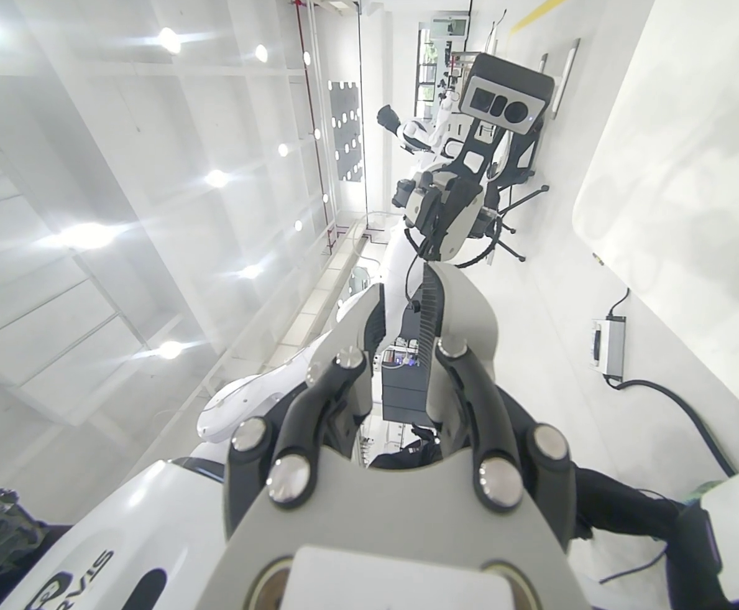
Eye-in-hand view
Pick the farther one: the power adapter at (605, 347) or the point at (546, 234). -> The point at (546, 234)
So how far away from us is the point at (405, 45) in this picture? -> 18.7ft
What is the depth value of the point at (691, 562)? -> 1.6ft
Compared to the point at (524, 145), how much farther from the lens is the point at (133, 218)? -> 5.8ft
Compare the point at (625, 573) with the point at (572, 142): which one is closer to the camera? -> The point at (625, 573)
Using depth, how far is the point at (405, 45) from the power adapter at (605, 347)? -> 24.8ft
